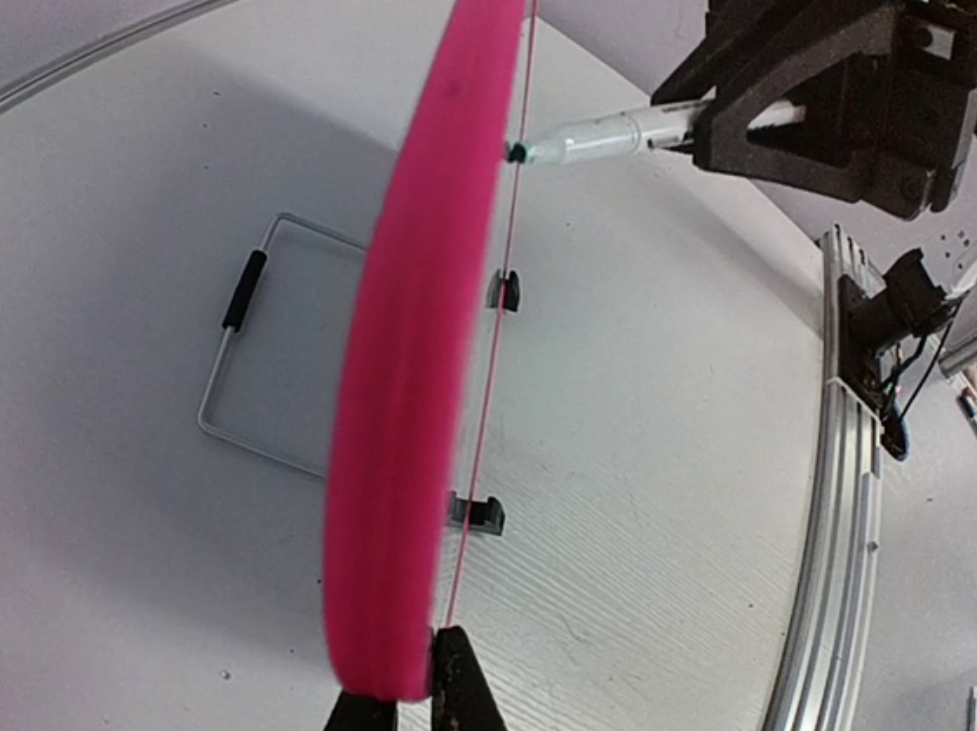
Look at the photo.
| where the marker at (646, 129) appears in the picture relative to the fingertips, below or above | above |
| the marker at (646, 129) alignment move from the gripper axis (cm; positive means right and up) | 5.0, 7.9 |
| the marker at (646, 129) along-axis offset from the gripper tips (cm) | 6.7 |
